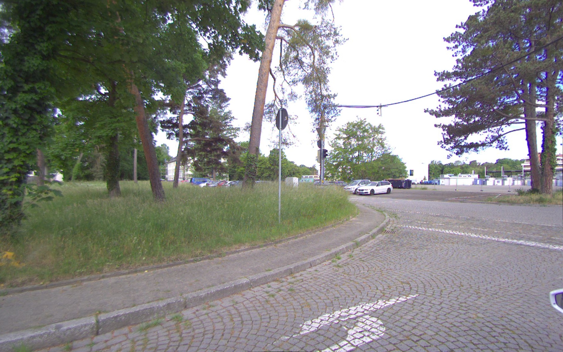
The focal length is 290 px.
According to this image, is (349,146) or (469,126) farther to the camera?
(349,146)

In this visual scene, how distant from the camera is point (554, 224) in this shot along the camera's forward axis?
9853 mm

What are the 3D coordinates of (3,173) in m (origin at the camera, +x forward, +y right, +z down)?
(4.81, -4.67, -0.07)

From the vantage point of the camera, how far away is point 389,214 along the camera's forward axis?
13.2 meters

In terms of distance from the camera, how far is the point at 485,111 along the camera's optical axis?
2372cm

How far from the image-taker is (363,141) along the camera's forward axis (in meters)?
41.9

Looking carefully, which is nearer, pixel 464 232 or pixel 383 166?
pixel 464 232

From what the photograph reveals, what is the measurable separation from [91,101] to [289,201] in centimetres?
1363

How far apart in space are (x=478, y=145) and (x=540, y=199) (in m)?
8.99

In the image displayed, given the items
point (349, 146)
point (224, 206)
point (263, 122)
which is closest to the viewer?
point (224, 206)

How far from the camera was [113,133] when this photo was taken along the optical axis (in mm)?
16158

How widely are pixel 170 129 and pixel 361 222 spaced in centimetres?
2645

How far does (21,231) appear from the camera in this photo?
5.16 meters

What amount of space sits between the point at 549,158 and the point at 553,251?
22213 millimetres

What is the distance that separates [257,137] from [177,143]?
16.2 m

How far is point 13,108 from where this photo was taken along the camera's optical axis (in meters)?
4.77

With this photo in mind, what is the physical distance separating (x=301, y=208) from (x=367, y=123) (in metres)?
37.2

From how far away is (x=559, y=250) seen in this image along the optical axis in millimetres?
6225

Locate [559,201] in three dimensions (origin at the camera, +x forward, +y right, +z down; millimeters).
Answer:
(18622, 17776, 1453)

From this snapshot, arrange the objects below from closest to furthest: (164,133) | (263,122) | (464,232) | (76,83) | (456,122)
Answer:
(76,83) < (464,232) < (263,122) < (456,122) < (164,133)

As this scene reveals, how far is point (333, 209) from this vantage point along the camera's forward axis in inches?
417

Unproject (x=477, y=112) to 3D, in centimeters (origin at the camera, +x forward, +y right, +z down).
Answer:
(2274, 1528, -498)

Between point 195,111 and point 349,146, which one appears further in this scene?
point 349,146
